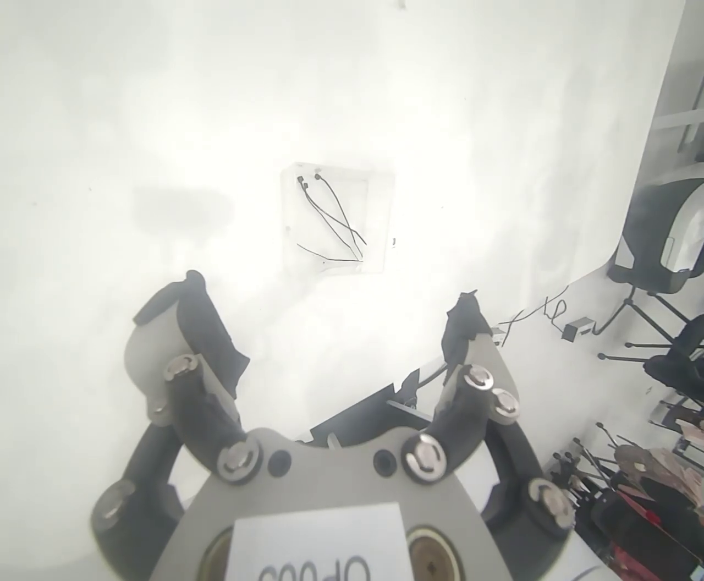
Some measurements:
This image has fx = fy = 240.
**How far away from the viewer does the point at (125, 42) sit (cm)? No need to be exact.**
I'd estimate 16 cm.

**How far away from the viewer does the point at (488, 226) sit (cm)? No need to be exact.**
I'd estimate 34 cm.

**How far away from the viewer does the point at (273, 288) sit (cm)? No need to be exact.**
I'd estimate 25 cm.

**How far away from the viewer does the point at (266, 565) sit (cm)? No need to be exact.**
I'd estimate 4 cm.

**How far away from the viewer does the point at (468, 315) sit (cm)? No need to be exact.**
I'd estimate 11 cm.

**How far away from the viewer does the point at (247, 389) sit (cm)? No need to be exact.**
I'd estimate 28 cm.

